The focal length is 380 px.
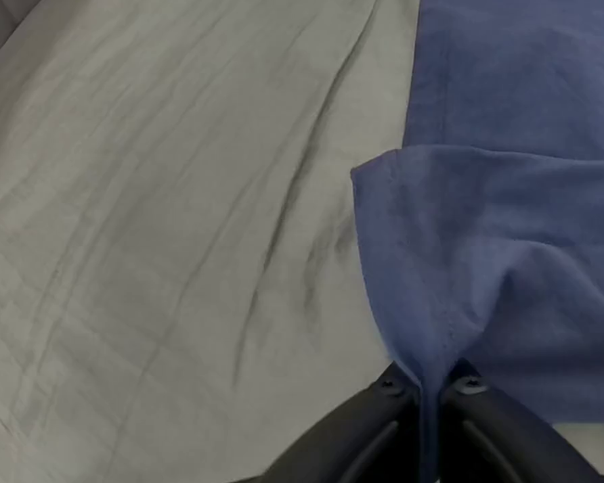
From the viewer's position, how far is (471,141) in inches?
6.15

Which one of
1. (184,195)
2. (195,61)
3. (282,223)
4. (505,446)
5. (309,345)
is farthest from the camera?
(195,61)

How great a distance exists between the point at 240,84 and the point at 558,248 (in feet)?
0.61

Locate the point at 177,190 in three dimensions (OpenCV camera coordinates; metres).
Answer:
(-0.065, -0.024, 0.194)

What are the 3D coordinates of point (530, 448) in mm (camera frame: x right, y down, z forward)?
(40, 42, 58)

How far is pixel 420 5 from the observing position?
0.664ft

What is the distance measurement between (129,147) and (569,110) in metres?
0.24

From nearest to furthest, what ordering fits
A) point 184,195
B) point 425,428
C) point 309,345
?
point 425,428 < point 309,345 < point 184,195

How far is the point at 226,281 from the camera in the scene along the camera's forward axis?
0.17 meters

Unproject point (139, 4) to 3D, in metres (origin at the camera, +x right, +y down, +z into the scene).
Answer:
(-0.169, -0.208, 0.304)

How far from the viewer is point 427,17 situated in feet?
0.64

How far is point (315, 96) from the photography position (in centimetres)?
19.3

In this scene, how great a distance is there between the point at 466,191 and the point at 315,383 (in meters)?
0.09

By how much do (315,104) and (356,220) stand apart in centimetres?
7.3

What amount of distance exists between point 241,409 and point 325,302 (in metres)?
0.05

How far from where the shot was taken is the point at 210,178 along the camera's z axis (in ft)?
0.62

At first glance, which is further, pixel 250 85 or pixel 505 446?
pixel 250 85

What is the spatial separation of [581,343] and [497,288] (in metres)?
0.04

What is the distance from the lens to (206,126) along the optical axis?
0.674 ft

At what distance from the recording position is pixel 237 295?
162 mm

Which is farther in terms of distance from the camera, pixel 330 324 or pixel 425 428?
pixel 330 324

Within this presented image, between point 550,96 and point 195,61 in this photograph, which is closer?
point 550,96

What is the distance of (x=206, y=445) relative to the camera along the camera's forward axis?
14.2cm
